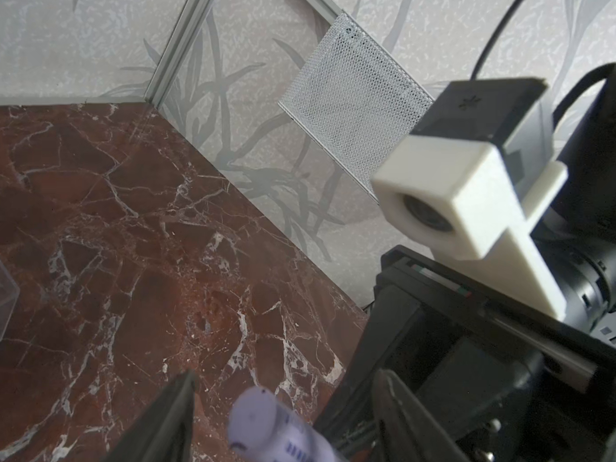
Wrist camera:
**how far sideways is the lilac tube from the tool tip
Report lengths in millimeters.**
3 millimetres left

**i need the depth for the lilac tube
Report lengths in millimeters.**
81 millimetres

